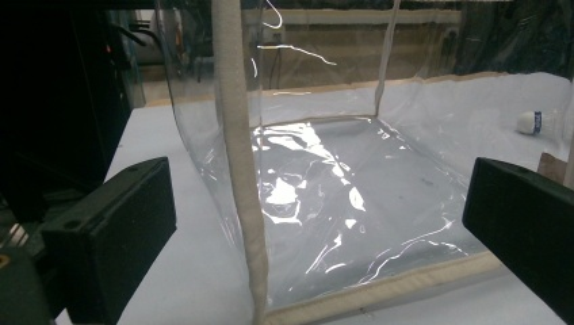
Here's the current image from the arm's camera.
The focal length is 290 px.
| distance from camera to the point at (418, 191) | 24.7 cm |
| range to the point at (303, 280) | 17.1 cm |
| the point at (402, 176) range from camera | 26.7 cm |
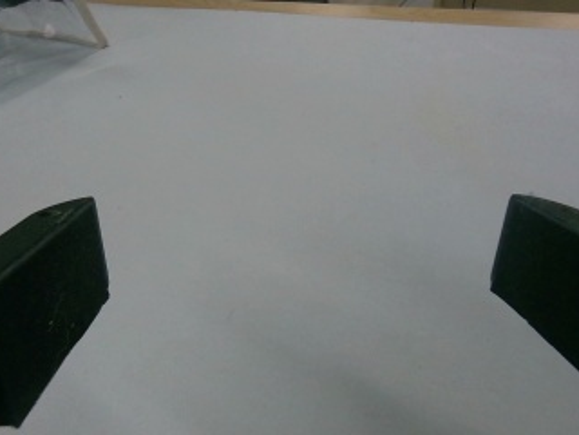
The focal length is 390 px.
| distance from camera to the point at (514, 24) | 35.7 cm |
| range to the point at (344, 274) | 17.5 cm |
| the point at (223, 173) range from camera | 23.5 cm |
